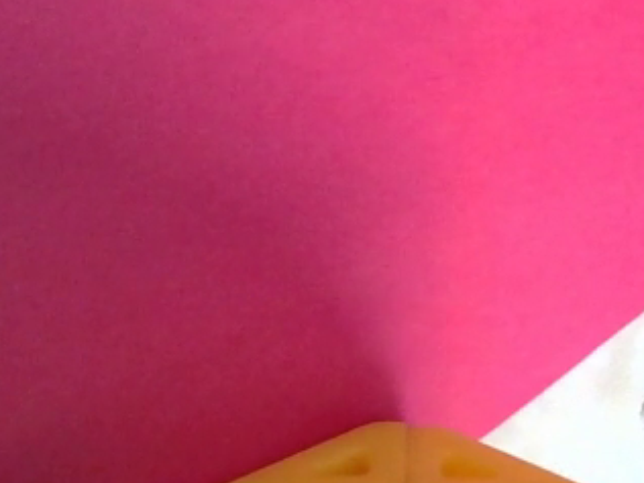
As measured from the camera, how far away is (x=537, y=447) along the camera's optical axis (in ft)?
0.36

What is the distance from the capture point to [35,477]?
0.07m

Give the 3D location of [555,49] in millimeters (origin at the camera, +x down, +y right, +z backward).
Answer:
(-22, 26, -88)

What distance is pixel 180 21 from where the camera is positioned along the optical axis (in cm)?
6.6

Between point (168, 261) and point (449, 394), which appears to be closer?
point (168, 261)

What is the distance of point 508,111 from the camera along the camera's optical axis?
0.09 m

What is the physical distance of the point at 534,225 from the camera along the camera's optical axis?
0.307ft

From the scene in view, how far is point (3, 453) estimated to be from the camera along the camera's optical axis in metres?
0.07

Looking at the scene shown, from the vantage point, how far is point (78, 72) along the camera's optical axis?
0.06m

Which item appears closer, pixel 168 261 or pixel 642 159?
pixel 168 261

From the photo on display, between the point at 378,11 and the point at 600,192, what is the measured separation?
4.1 cm

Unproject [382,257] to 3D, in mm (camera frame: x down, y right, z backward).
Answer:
(2, 6, -84)

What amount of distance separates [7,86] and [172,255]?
0.065 ft

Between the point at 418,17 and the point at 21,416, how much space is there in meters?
0.05

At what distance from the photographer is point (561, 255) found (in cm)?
9.7

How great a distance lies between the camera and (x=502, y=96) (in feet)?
0.28

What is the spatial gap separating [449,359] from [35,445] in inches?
1.75

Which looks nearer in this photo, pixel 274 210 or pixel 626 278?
pixel 274 210

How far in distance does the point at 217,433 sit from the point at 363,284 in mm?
20

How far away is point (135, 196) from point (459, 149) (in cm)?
3.4

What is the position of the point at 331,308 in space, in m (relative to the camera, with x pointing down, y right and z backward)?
(0.007, 0.001, -0.083)
